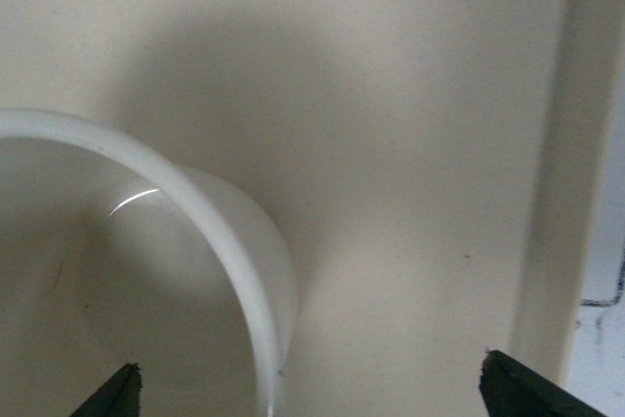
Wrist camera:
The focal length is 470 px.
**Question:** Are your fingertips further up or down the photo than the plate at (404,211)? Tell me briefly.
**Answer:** In the photo, the fingertips appear further down.

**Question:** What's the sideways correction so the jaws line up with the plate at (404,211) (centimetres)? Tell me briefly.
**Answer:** 4.2 centimeters to the right, more or less.

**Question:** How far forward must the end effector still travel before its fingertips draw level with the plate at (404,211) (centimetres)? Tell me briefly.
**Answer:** 6.6 centimeters from the fingertips.

